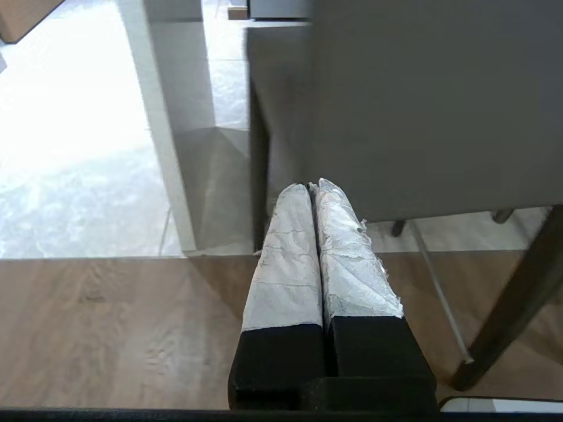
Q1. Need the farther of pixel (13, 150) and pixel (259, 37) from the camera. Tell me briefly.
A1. Farther: pixel (13, 150)

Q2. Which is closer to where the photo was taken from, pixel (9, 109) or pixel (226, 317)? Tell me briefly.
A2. Pixel (226, 317) is in front.

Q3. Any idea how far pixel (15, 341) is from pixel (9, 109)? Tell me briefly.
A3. Roughly 1026 mm.

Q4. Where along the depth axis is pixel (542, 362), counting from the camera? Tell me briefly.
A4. Roughly 803 mm.

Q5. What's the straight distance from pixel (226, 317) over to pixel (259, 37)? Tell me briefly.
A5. About 581 mm.

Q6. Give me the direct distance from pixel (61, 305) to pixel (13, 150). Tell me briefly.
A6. About 693 mm apart.

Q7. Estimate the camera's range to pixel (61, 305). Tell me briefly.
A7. About 871 mm from the camera.

